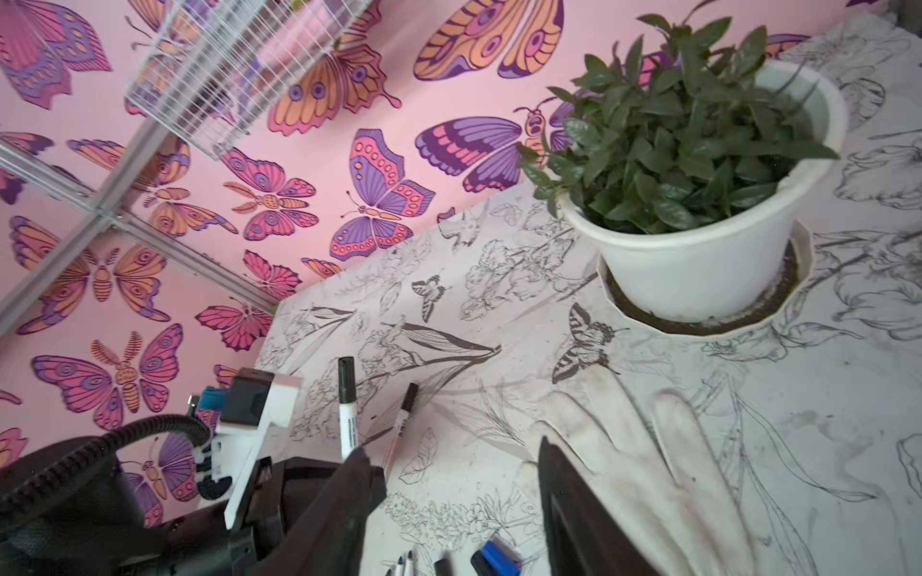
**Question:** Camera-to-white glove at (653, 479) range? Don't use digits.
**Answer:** Twenty-five centimetres

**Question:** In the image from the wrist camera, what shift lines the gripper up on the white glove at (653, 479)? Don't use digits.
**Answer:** Sixteen centimetres to the right, fifteen centimetres down

